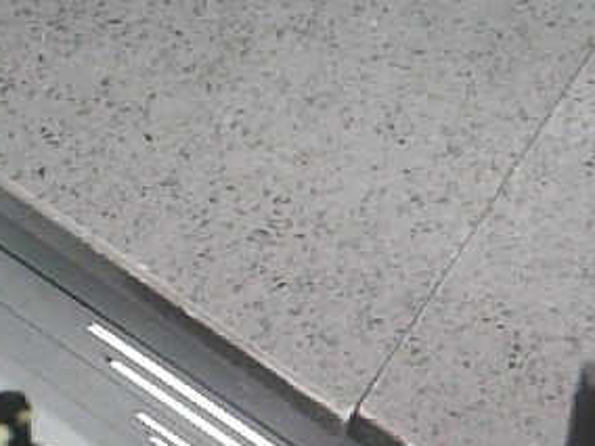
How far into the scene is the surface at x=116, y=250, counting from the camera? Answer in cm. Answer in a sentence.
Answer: From the lens, the surface at x=116, y=250 is about 31cm away.
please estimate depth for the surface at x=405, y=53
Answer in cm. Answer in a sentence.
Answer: Measured from the camera, the surface at x=405, y=53 is 34cm away.
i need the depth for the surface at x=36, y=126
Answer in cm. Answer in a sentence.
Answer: The surface at x=36, y=126 has a depth from the camera of 33cm.
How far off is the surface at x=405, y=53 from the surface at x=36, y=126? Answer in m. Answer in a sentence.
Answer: Going straight from the surface at x=36, y=126 to the surface at x=405, y=53 covers 0.12m.
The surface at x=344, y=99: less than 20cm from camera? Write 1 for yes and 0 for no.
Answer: 0
